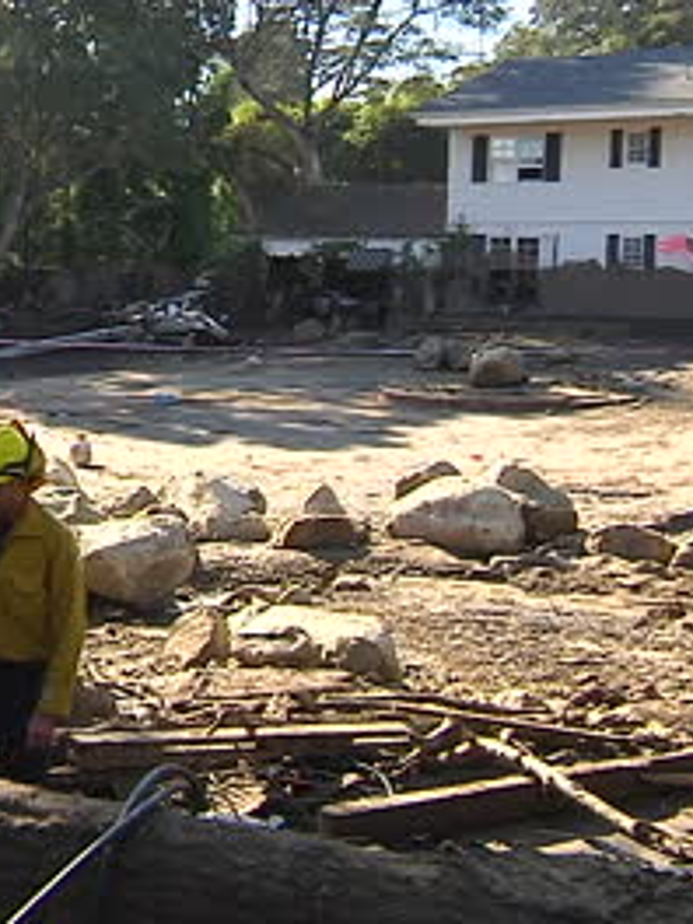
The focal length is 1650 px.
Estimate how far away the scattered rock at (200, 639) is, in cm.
816.0
